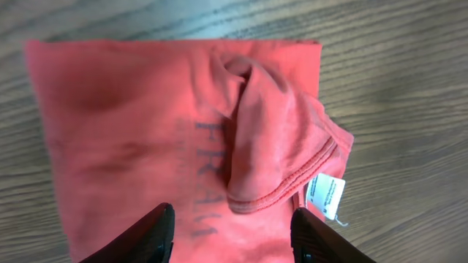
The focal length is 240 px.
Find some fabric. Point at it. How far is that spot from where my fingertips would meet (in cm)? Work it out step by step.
Where the fingertips would meet: pixel (232, 216), depth ≈ 9.5 cm
Fabric: pixel (189, 125), depth ≈ 18.8 cm
Ahead = object depth − fingertip depth = 18.8 − 9.5 = 9.3 cm
Right of the fingertips ≈ -3.5 cm
Down from the fingertips ≈ -3.9 cm
Total distance = √(ahead² + right² + down²) = √(9.3² + (-3.5)² + (-3.9)²) = 10.7 cm
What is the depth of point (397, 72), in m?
0.24
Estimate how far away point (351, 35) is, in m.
0.22
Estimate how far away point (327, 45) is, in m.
0.21
